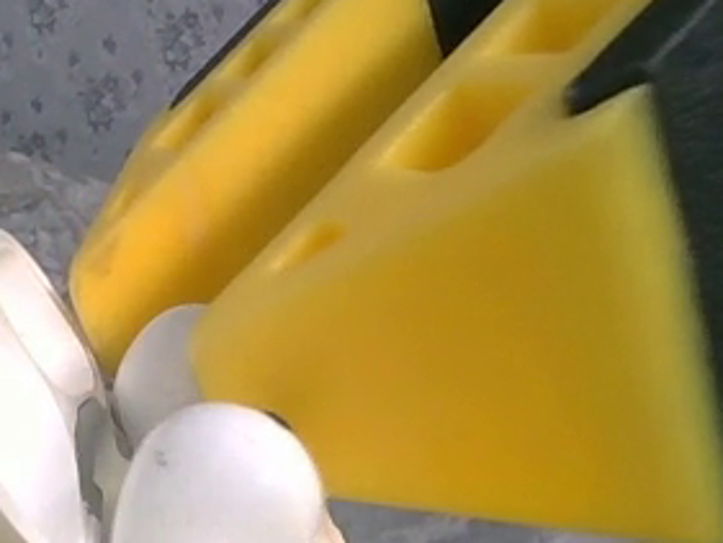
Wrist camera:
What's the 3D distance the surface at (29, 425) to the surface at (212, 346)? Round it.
The straight-line distance between the surface at (29, 425) and the surface at (212, 346) is 2 cm.
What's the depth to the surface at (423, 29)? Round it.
The distance from the camera to the surface at (423, 29) is 13 cm.
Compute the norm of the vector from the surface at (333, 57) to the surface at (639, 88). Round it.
Measured point to point, the surface at (333, 57) and the surface at (639, 88) are 6 cm apart.
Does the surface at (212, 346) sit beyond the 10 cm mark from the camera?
No.
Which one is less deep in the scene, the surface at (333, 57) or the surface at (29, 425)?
For the surface at (333, 57) versus the surface at (29, 425), closer to the camera is the surface at (29, 425).
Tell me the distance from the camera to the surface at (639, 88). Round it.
The estimated depth of the surface at (639, 88) from the camera is 7 cm.
